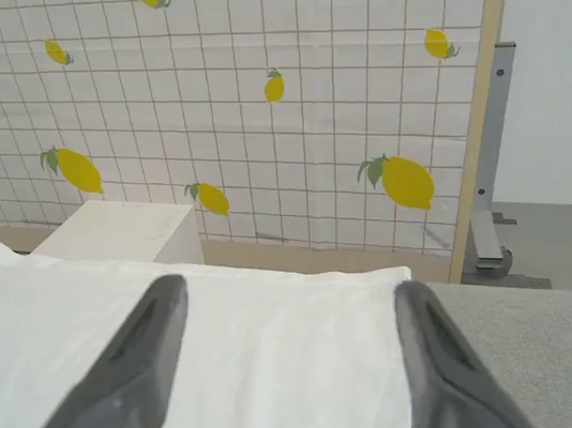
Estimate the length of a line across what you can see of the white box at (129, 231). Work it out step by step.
Physical size ≈ 25.1 cm
Edges: (58, 228), (198, 234)
Apparent size = √((198 − 58)² + (234 − 228)²) = 140 px
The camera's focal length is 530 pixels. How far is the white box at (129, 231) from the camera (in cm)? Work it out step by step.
Distance from the camera = focal length × physical size / apparent size = 530 × 25.1 / 140 = 95.0 cm
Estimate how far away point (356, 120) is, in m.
0.807
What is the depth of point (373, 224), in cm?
89.8
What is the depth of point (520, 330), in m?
0.330
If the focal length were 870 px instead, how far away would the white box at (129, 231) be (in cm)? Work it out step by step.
Distance from the camera = focal length × physical size / apparent size = 870 × 25.1 / 140 = 156.0 cm
